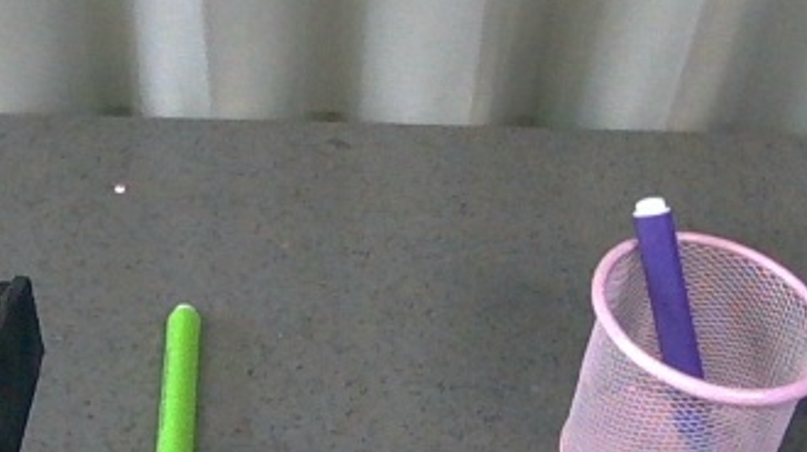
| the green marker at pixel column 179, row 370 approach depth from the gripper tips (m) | 0.25 |
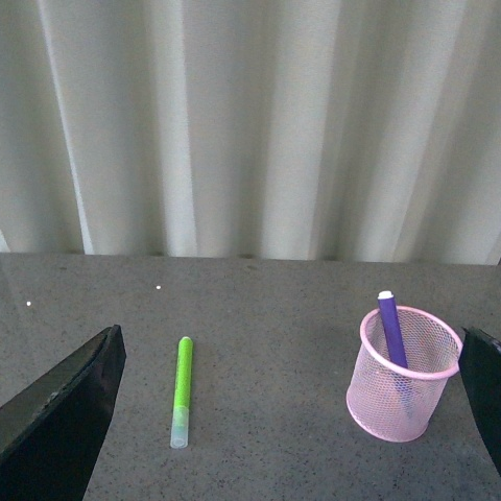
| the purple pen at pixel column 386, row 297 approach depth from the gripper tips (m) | 0.24 |
